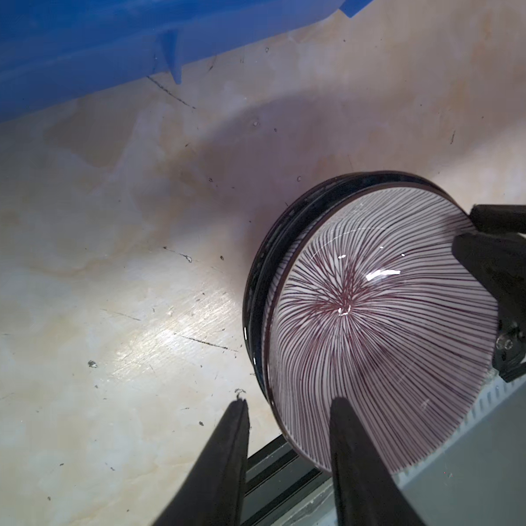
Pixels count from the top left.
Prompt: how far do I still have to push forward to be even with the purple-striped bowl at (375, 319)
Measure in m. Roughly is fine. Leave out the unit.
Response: 0.07

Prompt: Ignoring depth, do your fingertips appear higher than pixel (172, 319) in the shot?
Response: no

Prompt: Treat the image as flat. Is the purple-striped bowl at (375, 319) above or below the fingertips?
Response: above

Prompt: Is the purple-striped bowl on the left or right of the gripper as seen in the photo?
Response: right

